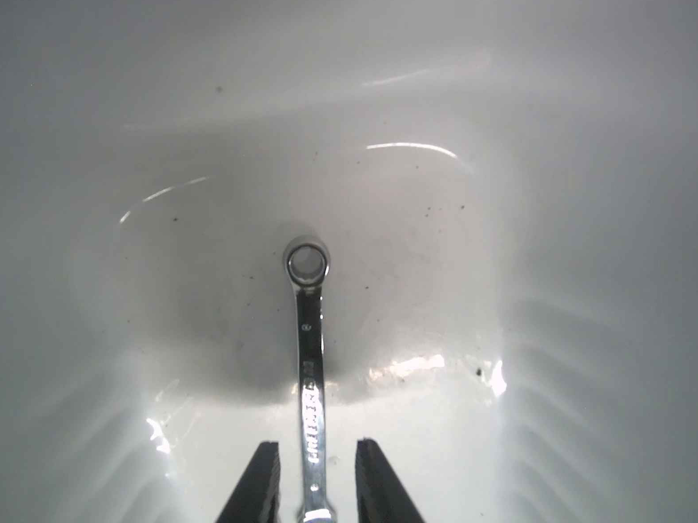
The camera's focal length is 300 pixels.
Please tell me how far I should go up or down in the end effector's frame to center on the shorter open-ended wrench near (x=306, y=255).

1.9 in up

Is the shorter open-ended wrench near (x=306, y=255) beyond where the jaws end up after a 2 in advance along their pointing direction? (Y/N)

N

